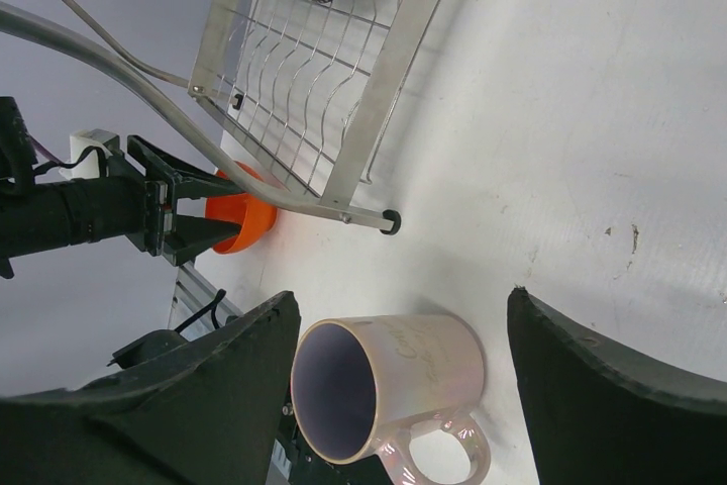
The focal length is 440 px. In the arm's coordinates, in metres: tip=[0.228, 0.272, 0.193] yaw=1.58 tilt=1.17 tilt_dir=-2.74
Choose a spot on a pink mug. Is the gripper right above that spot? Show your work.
Pink mug: at (388, 371)
Going straight down, the gripper lands at: (594, 301)
Offset right in the image ≈ -0.079 m
Offset up in the image ≈ -0.039 m
Image right, in the arm's axes = (cos(yaw), sin(yaw)) = (cos(1.58), sin(1.58)) = (-0.009, 1.000)
Image up, in the arm's axes = (-sin(yaw), cos(yaw)) = (-1.000, -0.009)
Move = offset right × image right + offset up × image up = -0.079 × (-0.009, 1.000) + (-0.039) × (-1.000, -0.009) = (0.040, -0.079) m
Goal = tip + move = (0.228, 0.272) + (0.040, -0.079) = (0.268, 0.193) m
Length of the move = √(0.040² + (-0.079)²) = 0.089 m
Lined up (within 0.02 m)? 0.089 ≥ 0.02, so no
